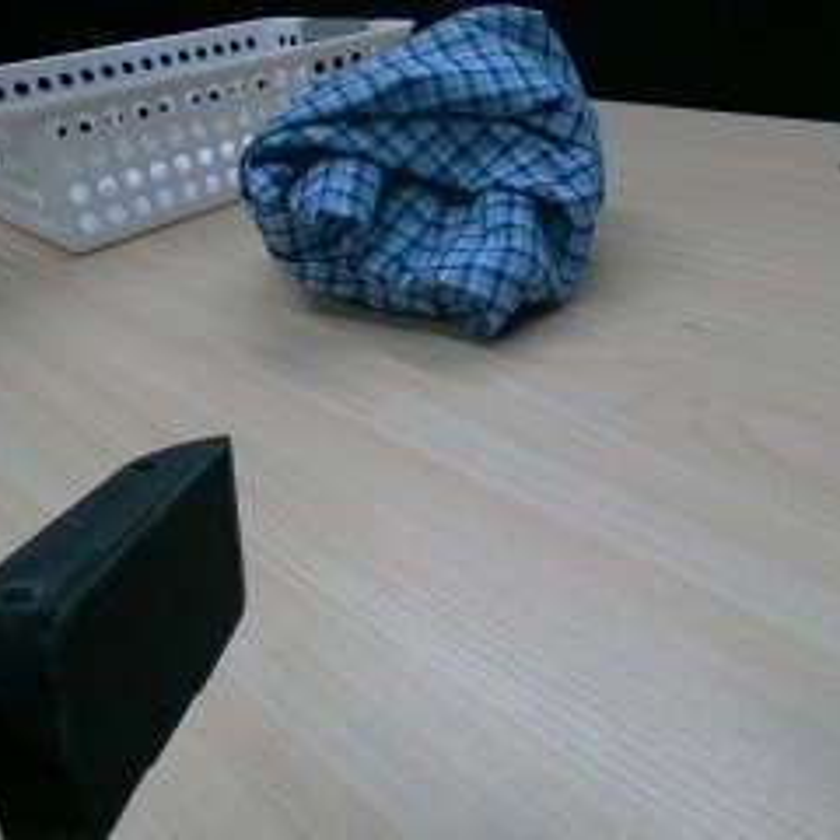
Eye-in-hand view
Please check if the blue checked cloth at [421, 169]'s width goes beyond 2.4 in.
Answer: Yep.
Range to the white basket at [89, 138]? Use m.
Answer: About 0.366 m.
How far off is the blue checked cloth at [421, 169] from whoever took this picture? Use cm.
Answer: Maybe 28.6 cm.
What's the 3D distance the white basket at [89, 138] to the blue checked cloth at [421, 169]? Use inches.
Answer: 7.6 in or so.
